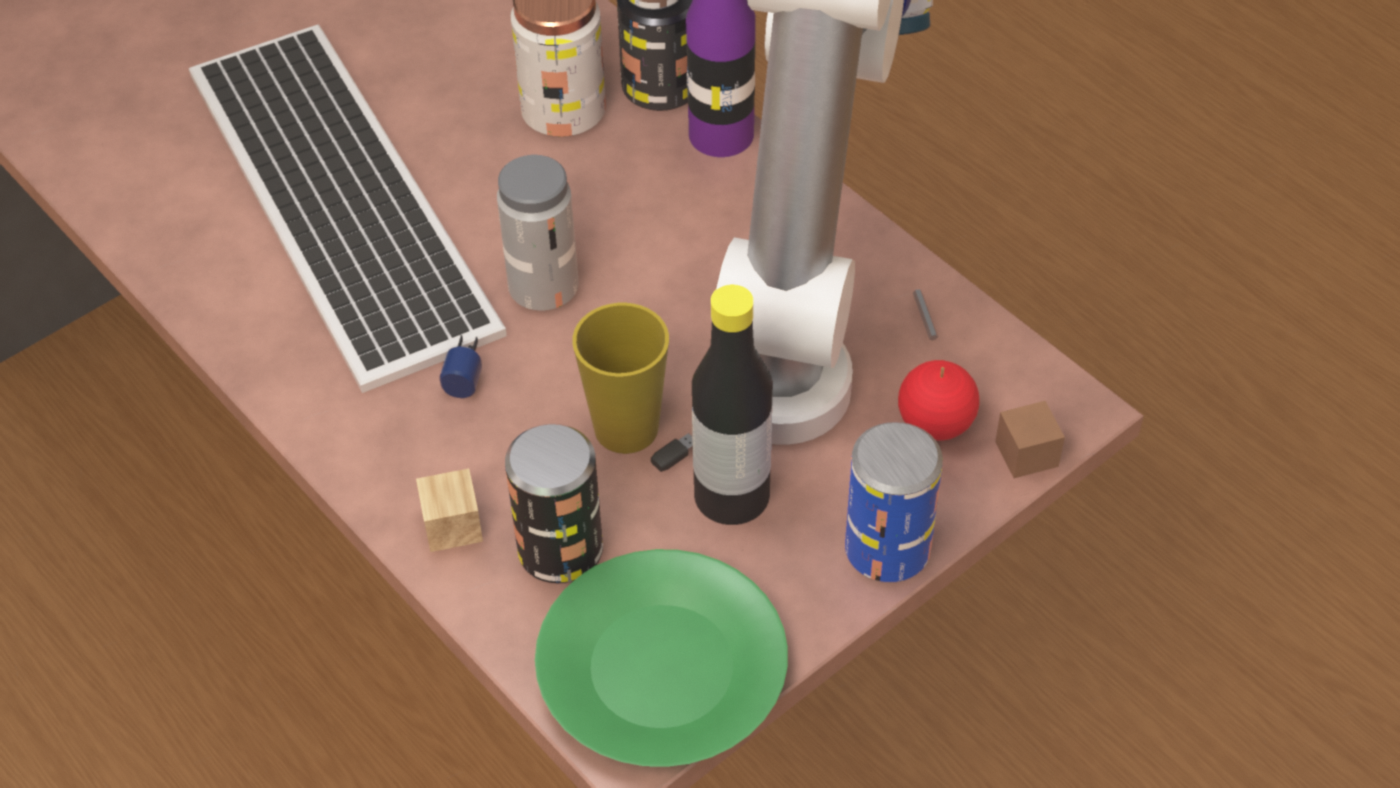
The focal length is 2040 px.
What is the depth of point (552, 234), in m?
1.655
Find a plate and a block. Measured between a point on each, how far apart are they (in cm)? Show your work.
Plate: pixel (661, 657), depth ≈ 150.9 cm
Block: pixel (449, 510), depth ≈ 154.9 cm
Offset in the image plane ≈ 19.4 cm
Depth offset = 154.9 - 150.9 = 4.0 cm
Distance = √(offset in the image plane² + depth offset²) = √(19.4² + 4.0²) = 19.8 cm
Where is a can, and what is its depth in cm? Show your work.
Pixel: (892, 501)
Edge pixels: (849, 496), (936, 508)
Apparent span = √((936 - 849)² + (508 - 496)²) = 88 px
True span ≈ 6.4 cm
Depth = focal length × true span / apparent span = 2040 × 6.4 / 88 = 148.4 cm
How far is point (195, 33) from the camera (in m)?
1.956
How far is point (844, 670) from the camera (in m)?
2.359
